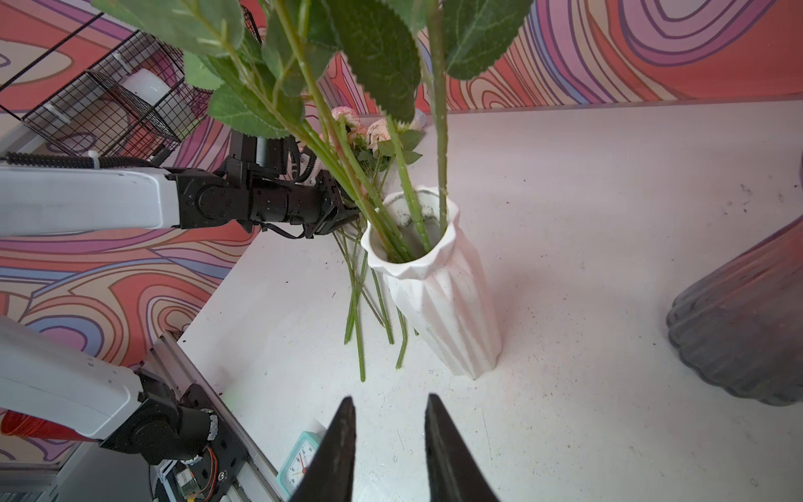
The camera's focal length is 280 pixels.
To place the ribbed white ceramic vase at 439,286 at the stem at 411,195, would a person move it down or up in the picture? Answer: up
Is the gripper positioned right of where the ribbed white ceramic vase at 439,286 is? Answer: no
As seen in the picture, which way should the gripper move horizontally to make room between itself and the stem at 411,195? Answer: left
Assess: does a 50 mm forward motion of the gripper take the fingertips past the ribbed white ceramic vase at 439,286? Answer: no
